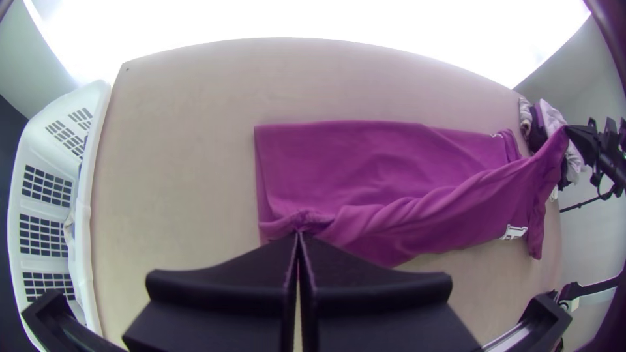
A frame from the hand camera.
Prompt: From this vantage point, how far off is point (x=315, y=259), in centimetres?
Response: 6.6

Prompt: Measure how far point (x=315, y=259) and point (x=259, y=164) are from each other. Give it in centimetres.
Response: 20.4

Prompt: How far apart are point (x=219, y=202) and point (x=184, y=122) in real space, point to point, in centimetres?
Response: 12.0

